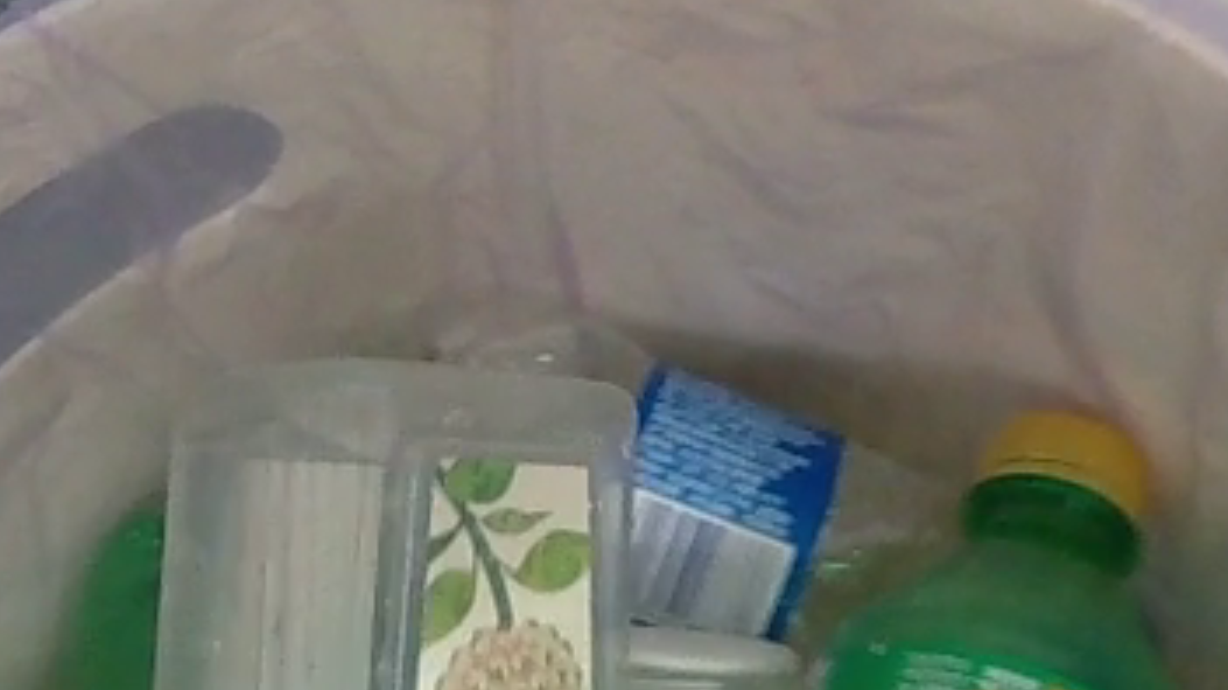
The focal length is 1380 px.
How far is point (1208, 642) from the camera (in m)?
0.247
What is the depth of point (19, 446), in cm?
23.5
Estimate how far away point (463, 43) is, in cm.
22.6
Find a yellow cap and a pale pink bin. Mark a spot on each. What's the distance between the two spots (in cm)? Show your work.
Yellow cap: at (1065, 457), depth ≈ 24.2 cm
Pale pink bin: at (792, 117), depth ≈ 23.7 cm
Difference across the image ≈ 7.6 cm
Depth difference = 24.2 - 23.7 = 0.5 cm
Straight-line distance = sqrt(difference across the image^2 + depth difference^2) = sqrt(7.6^2 + 0.5^2) = 7.6 cm
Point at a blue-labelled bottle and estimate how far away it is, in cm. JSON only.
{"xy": [729, 495], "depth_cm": 24.9}
